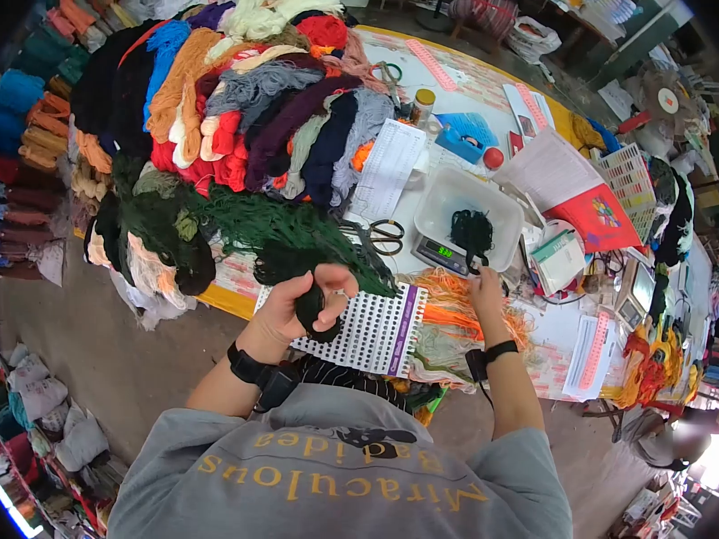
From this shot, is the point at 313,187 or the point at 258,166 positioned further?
the point at 313,187

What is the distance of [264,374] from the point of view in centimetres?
33.3

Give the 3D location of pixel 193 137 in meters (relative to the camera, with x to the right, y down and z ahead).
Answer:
(-0.386, -0.310, 0.506)

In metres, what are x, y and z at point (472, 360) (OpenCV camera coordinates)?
(0.228, 0.183, 0.504)

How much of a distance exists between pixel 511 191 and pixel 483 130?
23.7 cm

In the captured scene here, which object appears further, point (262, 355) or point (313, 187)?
point (313, 187)

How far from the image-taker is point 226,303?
2.444 feet

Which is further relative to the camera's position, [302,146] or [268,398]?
[302,146]

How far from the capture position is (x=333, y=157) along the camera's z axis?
1.934 feet

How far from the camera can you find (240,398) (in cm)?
32.4

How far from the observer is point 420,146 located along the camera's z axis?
0.657 metres

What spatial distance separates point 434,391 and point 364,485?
107.7 centimetres

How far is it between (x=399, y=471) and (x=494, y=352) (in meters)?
0.337

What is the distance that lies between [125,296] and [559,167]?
189.6 centimetres

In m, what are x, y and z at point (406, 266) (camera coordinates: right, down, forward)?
(0.132, -0.007, 0.770)

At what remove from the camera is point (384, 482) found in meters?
0.202

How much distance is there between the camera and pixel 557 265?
2.231 feet

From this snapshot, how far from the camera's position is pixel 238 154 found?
1.867 ft

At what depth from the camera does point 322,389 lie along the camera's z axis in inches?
19.67

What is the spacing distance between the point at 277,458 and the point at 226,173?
64.2cm

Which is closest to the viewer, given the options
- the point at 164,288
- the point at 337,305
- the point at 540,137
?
the point at 337,305

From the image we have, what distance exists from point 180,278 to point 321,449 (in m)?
0.708

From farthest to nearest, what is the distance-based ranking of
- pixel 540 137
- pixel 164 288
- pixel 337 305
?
pixel 164 288 > pixel 540 137 > pixel 337 305
